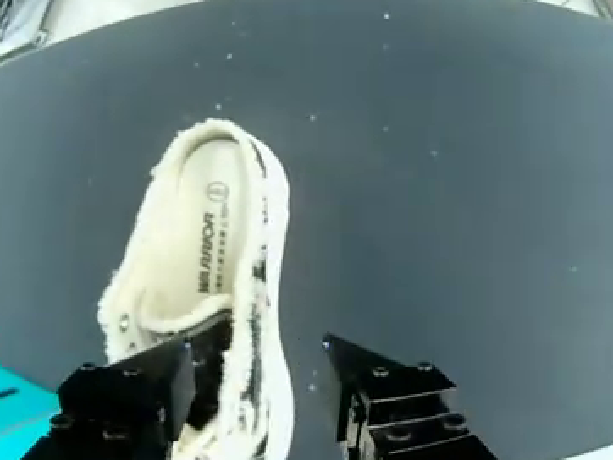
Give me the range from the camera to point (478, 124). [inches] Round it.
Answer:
9 in
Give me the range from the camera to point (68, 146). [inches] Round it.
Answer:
11 in
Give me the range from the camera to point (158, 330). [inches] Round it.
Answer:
6 in
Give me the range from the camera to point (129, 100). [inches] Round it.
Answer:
10 in
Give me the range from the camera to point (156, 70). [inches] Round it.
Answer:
10 in
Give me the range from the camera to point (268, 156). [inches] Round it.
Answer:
9 in
